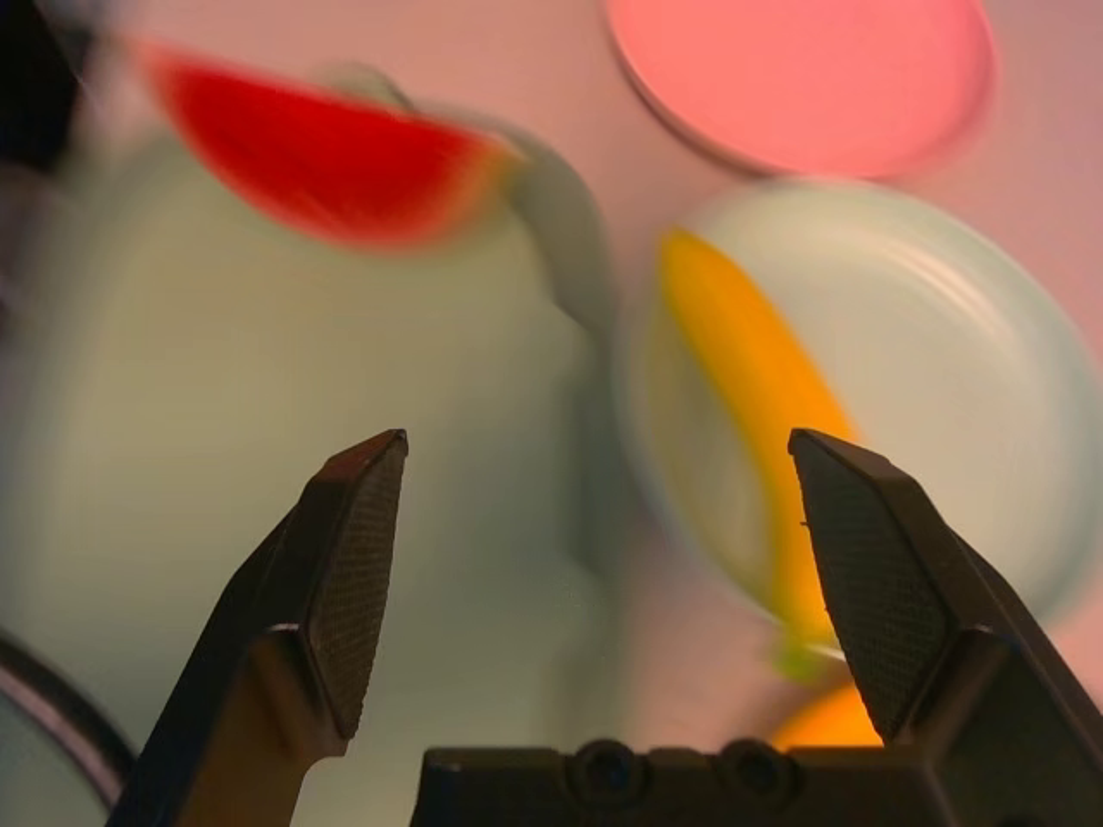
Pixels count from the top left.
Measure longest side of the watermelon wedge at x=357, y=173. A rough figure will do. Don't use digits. one hundred sixteen millimetres
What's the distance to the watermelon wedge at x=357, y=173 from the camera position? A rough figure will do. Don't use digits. two hundred forty millimetres
